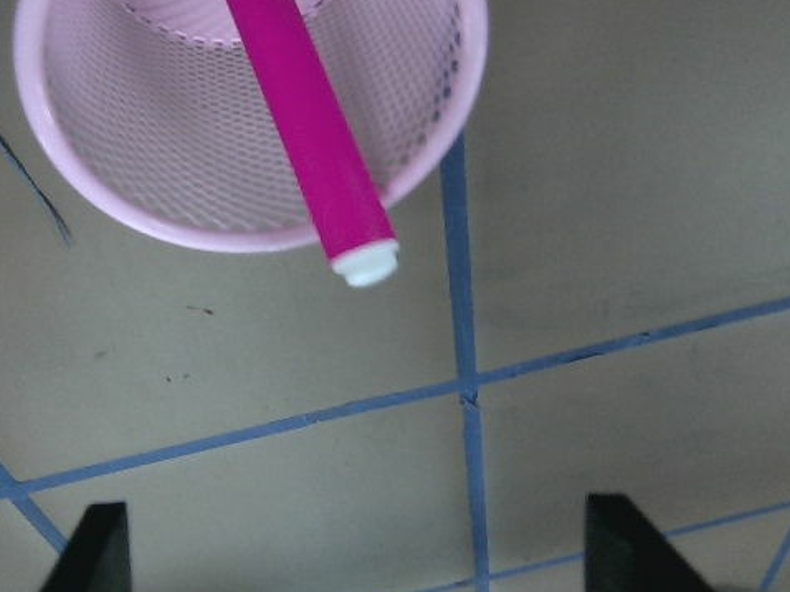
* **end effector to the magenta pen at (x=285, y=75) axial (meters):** 0.009
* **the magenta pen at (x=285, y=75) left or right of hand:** left
